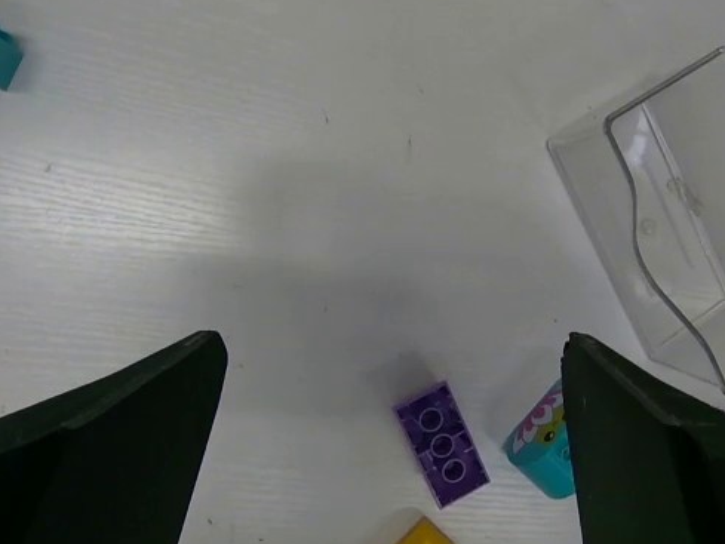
- the surface at column 541, row 251 depth (from camera) (cm): 33
- camera depth of the surface at column 500, row 538 (cm): 34
- direct distance the surface at column 338, row 187–the surface at column 433, row 137 (cm): 6
- the surface at column 200, row 314 depth (cm): 30
- camera depth of the surface at column 63, row 85 (cm): 28
- the surface at column 63, row 85 → the surface at column 507, row 67 length (cm): 22
- the surface at column 433, row 137 distance from viewpoint (cm): 31
- lens-to-surface at column 338, row 187 distance (cm): 30
